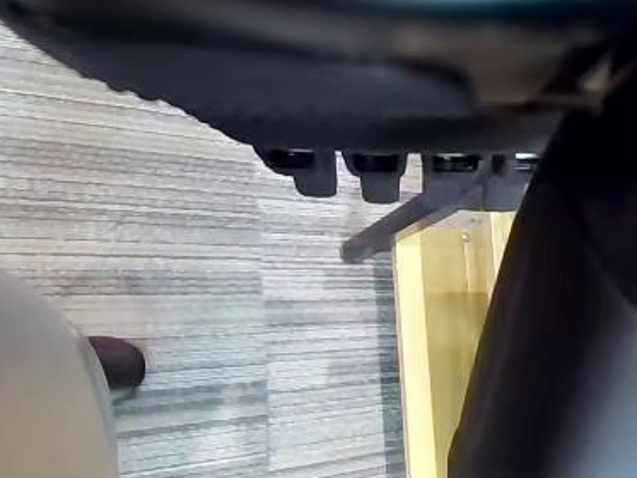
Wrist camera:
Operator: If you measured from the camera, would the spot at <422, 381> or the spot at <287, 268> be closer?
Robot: The spot at <422, 381> is in front.
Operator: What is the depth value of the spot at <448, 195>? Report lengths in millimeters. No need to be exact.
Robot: It's about 98 mm away.
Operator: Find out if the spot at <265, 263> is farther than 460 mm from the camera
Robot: yes
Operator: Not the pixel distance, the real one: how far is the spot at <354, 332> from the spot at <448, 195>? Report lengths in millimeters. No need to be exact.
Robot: Best guess: 537 mm.
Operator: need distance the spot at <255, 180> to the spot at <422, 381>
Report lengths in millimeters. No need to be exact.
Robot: The distance is about 296 mm.
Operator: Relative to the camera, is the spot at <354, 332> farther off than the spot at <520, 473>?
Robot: yes
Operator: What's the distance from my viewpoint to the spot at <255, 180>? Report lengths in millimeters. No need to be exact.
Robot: 615 mm or so.
